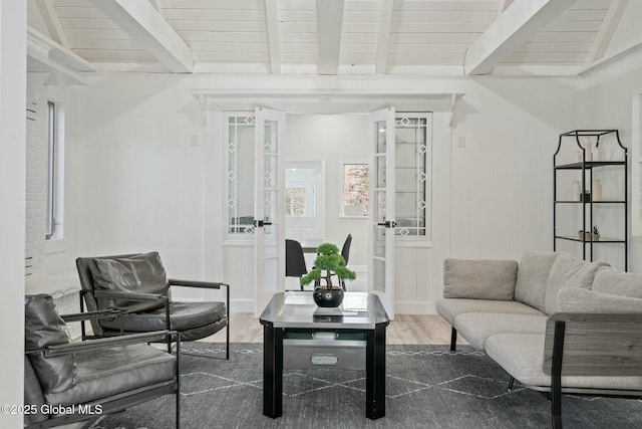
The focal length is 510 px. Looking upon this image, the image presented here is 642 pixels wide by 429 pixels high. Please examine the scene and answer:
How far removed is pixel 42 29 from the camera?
4883 mm

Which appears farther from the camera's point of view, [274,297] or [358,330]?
[274,297]

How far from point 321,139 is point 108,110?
3992mm

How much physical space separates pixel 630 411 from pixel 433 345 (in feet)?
5.33

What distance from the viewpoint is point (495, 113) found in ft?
17.8

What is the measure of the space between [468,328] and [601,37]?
3409mm

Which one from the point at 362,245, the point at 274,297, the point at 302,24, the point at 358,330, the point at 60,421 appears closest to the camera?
the point at 60,421

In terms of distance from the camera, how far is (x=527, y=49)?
519 cm

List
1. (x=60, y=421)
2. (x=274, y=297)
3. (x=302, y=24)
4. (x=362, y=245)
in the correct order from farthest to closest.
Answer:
(x=362, y=245) → (x=302, y=24) → (x=274, y=297) → (x=60, y=421)

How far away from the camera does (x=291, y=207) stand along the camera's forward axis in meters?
9.00

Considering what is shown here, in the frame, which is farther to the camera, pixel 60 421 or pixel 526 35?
pixel 526 35

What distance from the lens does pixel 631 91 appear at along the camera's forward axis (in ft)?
14.7

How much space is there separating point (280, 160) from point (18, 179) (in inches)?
149

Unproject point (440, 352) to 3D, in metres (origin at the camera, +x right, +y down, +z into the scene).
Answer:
(0.96, 1.10, 4.08)

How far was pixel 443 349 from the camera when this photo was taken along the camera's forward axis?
13.7 ft

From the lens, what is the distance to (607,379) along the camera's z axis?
2420mm

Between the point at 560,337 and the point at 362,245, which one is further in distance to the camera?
the point at 362,245

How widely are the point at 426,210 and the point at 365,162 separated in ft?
10.7

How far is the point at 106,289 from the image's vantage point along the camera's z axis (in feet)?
11.3

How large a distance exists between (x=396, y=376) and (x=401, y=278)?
214 cm

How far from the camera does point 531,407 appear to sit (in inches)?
116

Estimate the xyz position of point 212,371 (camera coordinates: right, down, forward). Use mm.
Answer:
(-758, 1090, 3568)

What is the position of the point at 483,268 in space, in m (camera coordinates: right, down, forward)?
(1.31, 0.44, 4.13)
